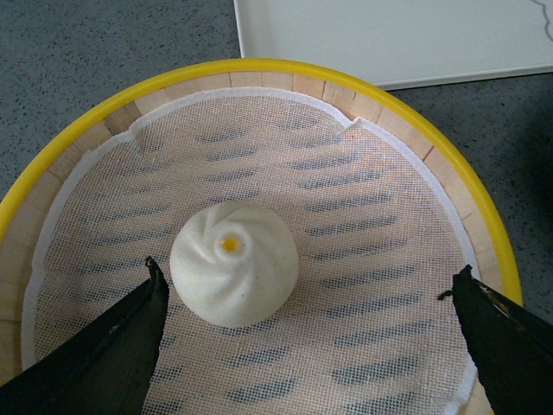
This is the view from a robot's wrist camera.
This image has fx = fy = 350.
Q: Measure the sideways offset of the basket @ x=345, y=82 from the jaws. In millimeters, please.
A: 26 right
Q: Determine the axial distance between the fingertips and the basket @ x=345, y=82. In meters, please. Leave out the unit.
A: 0.105
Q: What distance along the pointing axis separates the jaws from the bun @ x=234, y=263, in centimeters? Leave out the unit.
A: 2.7
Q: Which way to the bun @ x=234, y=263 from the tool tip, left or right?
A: left
